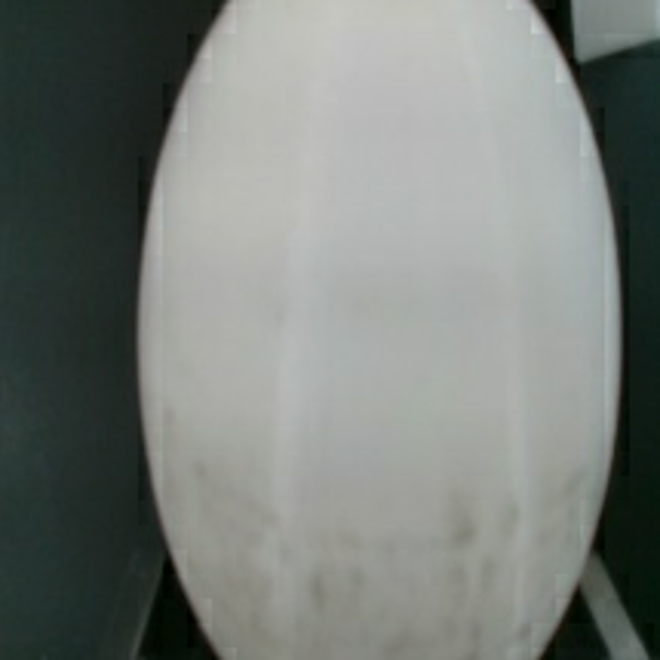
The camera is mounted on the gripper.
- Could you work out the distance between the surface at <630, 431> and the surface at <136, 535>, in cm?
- 14.3 cm.
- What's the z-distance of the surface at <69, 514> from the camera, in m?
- 0.132 m.
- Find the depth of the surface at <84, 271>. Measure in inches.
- 4.9 in.
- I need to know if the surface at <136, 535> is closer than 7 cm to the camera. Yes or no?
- No.
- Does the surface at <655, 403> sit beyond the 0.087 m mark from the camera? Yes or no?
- Yes.
